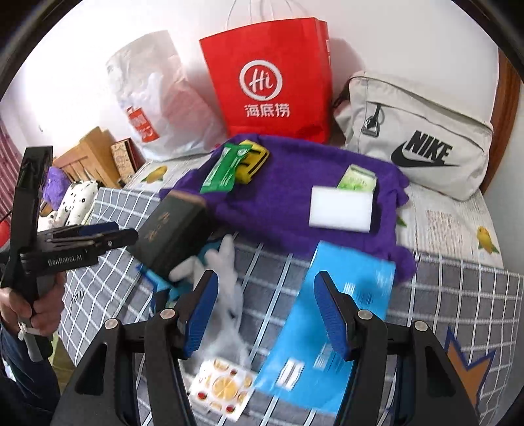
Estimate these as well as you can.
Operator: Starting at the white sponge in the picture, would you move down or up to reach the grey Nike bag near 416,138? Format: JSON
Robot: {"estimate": "up"}
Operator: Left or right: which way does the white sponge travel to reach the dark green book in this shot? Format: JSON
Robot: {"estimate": "left"}
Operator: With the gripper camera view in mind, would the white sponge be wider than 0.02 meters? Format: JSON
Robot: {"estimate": true}
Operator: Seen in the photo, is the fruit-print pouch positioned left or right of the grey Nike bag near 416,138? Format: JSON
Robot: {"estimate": "left"}
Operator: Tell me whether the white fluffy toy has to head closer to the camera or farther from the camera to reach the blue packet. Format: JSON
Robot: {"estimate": "closer"}
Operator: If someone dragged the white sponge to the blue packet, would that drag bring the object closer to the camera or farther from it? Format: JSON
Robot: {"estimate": "closer"}
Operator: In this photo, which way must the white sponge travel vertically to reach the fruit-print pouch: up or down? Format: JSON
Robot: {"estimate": "down"}
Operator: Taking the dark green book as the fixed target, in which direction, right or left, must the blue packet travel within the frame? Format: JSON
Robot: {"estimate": "left"}
